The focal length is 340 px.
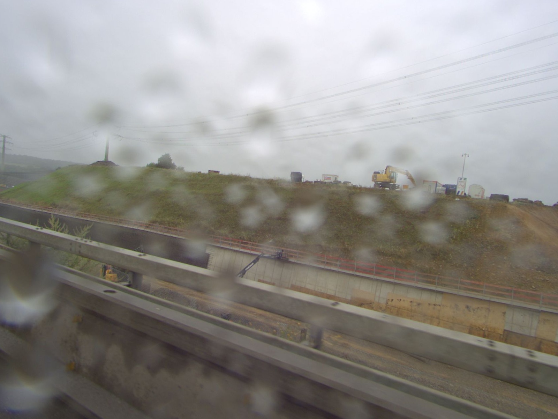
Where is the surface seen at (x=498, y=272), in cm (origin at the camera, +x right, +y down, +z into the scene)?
(2172, 598, 3446)

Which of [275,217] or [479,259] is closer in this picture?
[479,259]

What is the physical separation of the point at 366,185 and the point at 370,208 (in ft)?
32.3

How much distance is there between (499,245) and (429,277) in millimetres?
8638

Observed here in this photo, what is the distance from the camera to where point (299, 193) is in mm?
58876

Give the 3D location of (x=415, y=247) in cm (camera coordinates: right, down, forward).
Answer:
(1572, 426, 3996)

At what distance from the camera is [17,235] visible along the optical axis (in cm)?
442

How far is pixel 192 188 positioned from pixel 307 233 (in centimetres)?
3518

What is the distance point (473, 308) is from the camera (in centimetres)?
3146

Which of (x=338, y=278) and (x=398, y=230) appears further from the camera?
(x=398, y=230)

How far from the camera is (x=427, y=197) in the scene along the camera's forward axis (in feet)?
160

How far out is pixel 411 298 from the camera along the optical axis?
112 ft

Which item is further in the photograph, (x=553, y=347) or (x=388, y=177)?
(x=388, y=177)

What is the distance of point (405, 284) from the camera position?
114ft

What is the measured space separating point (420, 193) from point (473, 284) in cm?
2167

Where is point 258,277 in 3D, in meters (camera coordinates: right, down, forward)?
(-2.62, 8.47, 44.23)

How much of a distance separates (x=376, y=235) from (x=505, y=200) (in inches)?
777

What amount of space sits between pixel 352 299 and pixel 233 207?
29.5 m

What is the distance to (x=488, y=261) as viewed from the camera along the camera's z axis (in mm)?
36065

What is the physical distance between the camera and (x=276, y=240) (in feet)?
159

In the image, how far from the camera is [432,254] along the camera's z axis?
38.6 meters

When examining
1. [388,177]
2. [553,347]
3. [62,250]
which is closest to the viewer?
[62,250]

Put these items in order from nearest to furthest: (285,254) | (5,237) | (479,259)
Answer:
(5,237), (479,259), (285,254)
